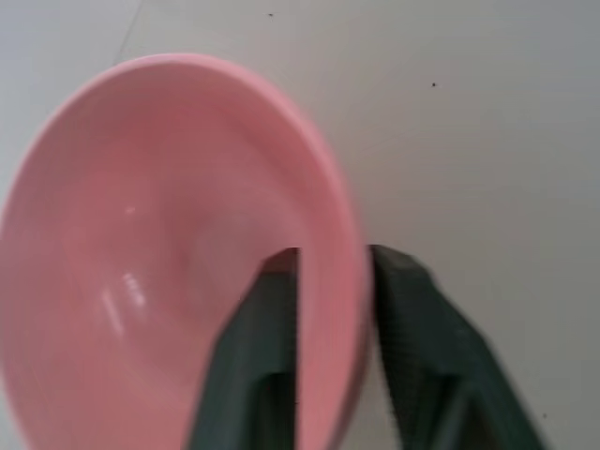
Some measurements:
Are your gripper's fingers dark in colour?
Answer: Yes, they're dark.
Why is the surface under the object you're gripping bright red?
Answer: The surface isn't bright red; it's a pale grey or off-white.
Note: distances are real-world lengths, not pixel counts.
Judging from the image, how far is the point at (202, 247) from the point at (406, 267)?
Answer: 3.7 inches
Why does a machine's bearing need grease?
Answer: Grease reduces friction and wear between the bearing's moving parts.
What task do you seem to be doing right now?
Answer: Gripping a bowl by its rim
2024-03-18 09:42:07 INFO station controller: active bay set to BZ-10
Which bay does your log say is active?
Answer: BZ-10
